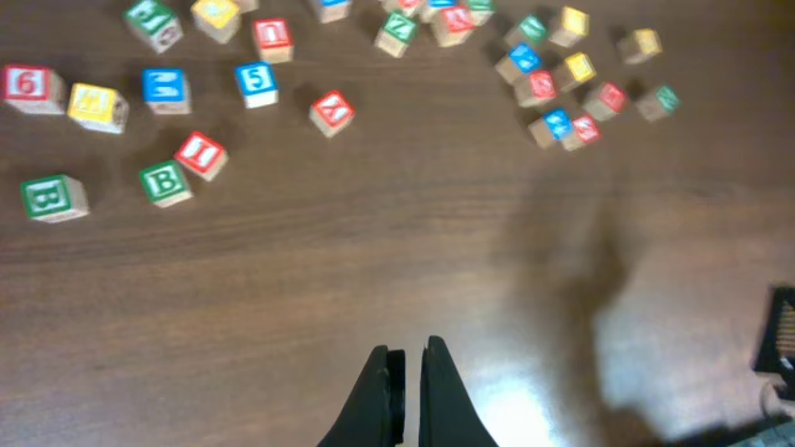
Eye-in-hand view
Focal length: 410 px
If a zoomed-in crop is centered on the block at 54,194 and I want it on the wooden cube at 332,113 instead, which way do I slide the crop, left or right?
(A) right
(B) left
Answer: A
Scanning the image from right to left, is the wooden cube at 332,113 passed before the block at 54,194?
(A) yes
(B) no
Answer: A
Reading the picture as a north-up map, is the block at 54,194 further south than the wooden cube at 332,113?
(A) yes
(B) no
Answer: A
